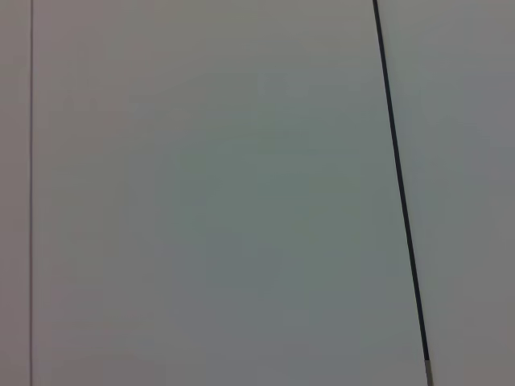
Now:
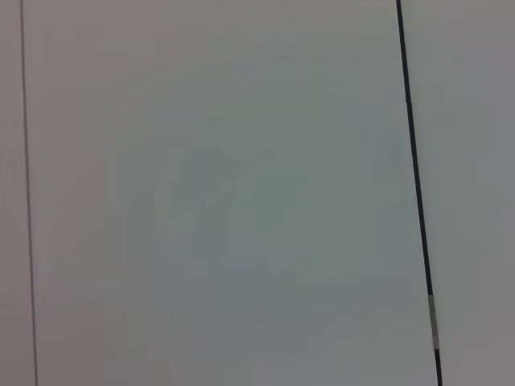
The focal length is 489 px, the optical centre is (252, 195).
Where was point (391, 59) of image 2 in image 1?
[383, 134]
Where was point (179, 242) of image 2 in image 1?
[181, 308]
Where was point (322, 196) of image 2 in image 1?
[321, 263]
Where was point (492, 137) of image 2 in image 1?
[482, 206]
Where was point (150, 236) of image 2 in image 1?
[152, 303]
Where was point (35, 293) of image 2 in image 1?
[37, 361]
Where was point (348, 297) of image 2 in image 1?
[349, 364]
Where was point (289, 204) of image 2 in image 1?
[289, 270]
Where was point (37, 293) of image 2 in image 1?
[40, 360]
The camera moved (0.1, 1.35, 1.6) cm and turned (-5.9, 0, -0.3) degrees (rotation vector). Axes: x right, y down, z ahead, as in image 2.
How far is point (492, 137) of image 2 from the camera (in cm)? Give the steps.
Match in image 1: (482, 206)
Lens distortion: small
Corrected for the turn = (482, 206) rotated by (5.9, 0, 0.3) degrees = (483, 157)
Parallax in y = 157 − 137 = 20 px
Pixels from centre = 157 − 195 = -38 px
Depth = (focal length × move down − pixels from centre × move ahead) / parallax = (489 × 1.35 − (-38) × 1.6) / 20 = (660.15 − (-60.8)) / 20 = 720.95 / 20 = 36.0 cm
